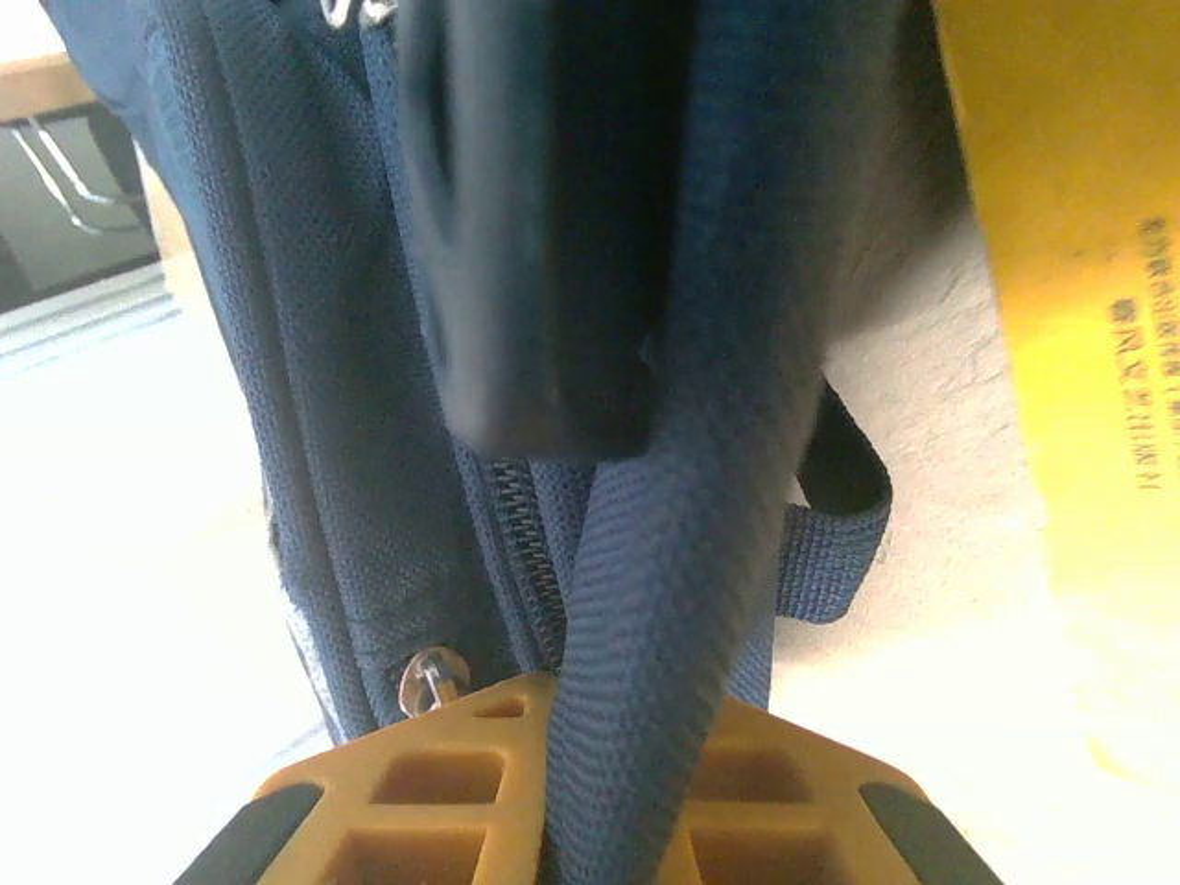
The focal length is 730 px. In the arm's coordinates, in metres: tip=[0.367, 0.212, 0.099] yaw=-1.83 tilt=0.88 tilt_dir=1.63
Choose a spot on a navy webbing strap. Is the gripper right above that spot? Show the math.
Navy webbing strap: pixel (683, 555)
Spot straight below the gripper: (936, 420)
Offset right in the image ≈ 0.017 m (measured parallel to the ground, though from here the point appears left of the landing spot)
Offset up in the image ≈ 0.047 m (measured parallel to the ground, though from here the point appears below the landing spot)
Image right, in the arm's axes = (cos(yaw), sin(yaw)) = (cos(-1.83), sin(-1.83)) = (-0.256, -0.967)
Image up, in the arm's axes = (-sin(yaw), cos(yaw)) = (0.967, -0.256)
Move = offset right × image right + offset up × image up = 0.017 × (-0.256, -0.967) + 0.047 × (0.967, -0.256) = (0.041, -0.028) m
Target = tip + move = (0.367, 0.212) + (0.041, -0.028) = (0.408, 0.184) m
Distance to move = √(0.041² + (-0.028)²) = 0.050 m
Lined up (within 0.02 m)? 0.050 ≥ 0.02, so no
